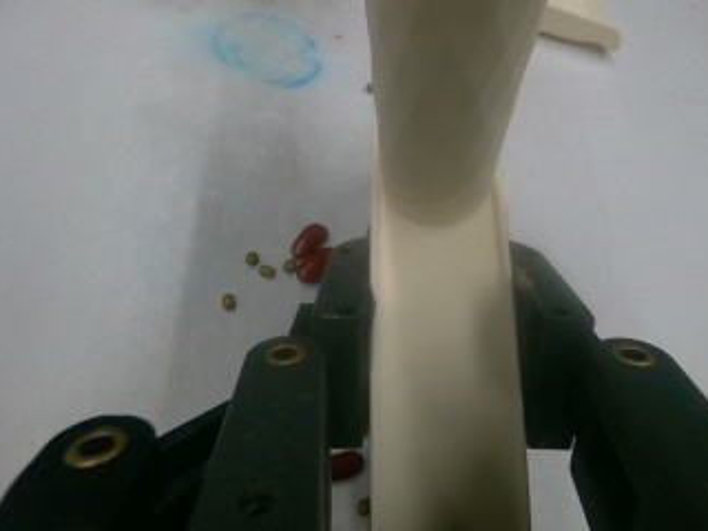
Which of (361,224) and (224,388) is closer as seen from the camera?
(224,388)

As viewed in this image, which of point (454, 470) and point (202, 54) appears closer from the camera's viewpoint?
point (454, 470)

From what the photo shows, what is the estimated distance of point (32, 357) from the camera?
5.58 inches

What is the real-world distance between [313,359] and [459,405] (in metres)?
0.03

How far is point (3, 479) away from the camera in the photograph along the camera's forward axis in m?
0.13

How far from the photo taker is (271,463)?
0.05 metres

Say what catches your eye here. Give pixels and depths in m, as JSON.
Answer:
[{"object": "cream handle", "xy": [445, 189], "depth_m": 0.093}]

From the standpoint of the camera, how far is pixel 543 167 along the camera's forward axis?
22.3 cm

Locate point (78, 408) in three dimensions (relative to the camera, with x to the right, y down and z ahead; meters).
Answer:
(-0.075, 0.039, 0.138)

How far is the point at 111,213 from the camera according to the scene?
0.17 meters

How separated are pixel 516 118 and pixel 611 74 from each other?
9.2cm

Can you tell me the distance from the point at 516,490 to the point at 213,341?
106 mm

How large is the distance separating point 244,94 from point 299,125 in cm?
2.6

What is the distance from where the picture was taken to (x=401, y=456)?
0.08 m

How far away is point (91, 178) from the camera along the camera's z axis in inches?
6.76

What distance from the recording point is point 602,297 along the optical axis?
19.3cm

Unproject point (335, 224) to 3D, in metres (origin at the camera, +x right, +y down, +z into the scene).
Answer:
(-0.007, -0.015, 0.183)

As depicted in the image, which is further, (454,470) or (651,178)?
(651,178)
